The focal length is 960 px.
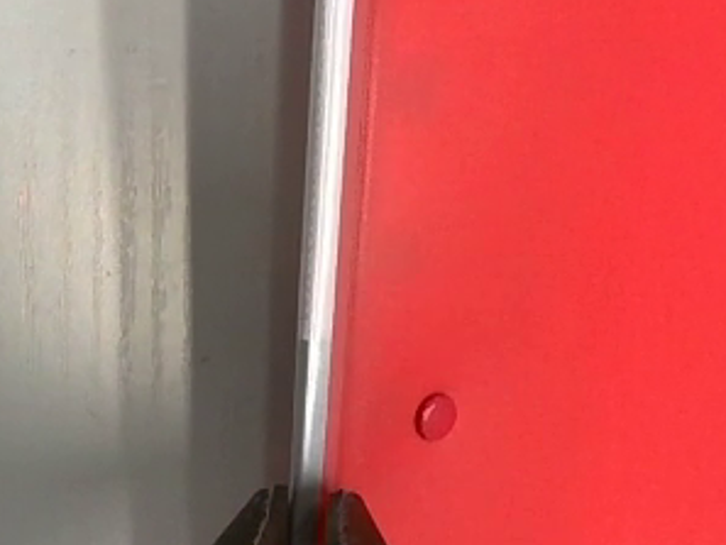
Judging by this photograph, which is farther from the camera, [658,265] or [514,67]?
[658,265]

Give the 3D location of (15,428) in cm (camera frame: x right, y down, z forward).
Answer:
(-5.7, 2.5, 15.4)

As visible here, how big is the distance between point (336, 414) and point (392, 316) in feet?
0.062

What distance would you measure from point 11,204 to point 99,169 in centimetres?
1.5

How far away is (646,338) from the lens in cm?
18.3

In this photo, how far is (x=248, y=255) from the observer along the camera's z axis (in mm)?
169

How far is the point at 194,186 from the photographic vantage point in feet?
0.540

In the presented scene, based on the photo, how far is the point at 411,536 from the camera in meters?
0.157

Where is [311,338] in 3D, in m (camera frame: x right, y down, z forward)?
(-0.007, 0.010, 0.137)

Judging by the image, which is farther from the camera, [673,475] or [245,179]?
[673,475]

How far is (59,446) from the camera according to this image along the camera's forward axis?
6.17 inches

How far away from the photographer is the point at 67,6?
0.155m

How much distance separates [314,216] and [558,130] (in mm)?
52

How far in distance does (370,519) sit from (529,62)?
0.082 metres

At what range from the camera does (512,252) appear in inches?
6.43

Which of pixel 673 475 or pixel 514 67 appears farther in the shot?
pixel 673 475

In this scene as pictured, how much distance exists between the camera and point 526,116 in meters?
0.164

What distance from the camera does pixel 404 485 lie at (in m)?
0.155

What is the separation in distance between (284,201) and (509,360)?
0.048 meters

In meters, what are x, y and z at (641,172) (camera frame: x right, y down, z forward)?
(0.051, -0.018, 0.179)

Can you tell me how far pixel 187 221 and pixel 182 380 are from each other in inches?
1.07
